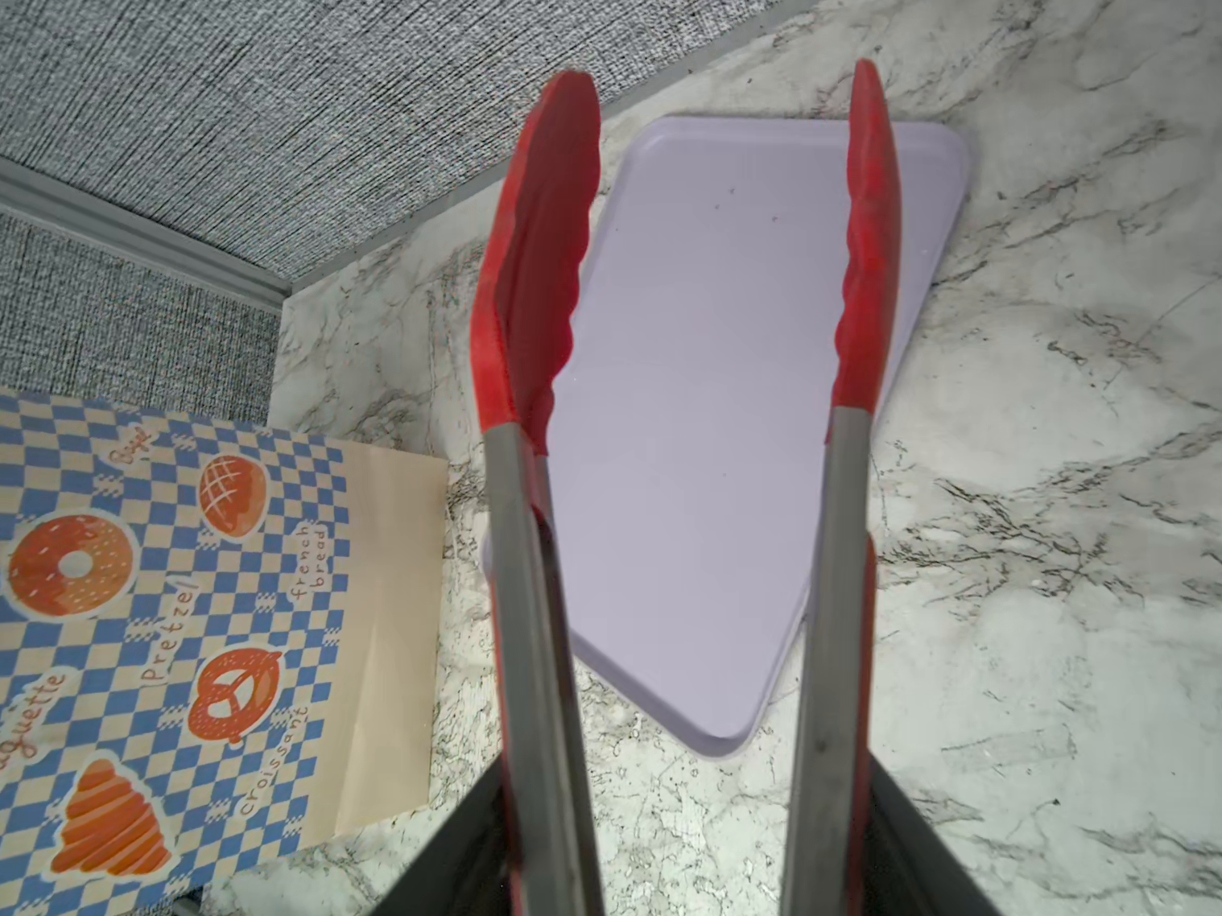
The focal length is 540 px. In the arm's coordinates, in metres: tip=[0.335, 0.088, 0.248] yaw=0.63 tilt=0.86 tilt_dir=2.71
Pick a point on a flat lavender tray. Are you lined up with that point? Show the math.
Flat lavender tray: at (707, 419)
Spot straight below the gripper: (681, 773)
Error right in the picture ~ -0.108 m, ignoring height (the point only appears right of the landing spot because of the viewpoint)
Error up in the picture ~ 0.147 m
Picture right, in the arm's axes = (cos(yaw), sin(yaw)) = (cos(0.63), sin(0.63)) = (0.808, 0.589)
Picture up, in the arm's axes = (-sin(yaw), cos(yaw)) = (-0.589, 0.808)
Move = error right * picture right + error up * picture up = -0.108 * (0.808, 0.589) + 0.147 * (-0.589, 0.808) = (-0.174, 0.055) m
Goal = tip + move = (0.335, 0.088) + (-0.174, 0.055) = (0.161, 0.143) m
Distance to move = sqrt((-0.174)**2 + 0.055**2) = 0.182 m
Lined up (within 0.02 m)? 0.182 >= 0.02, so no
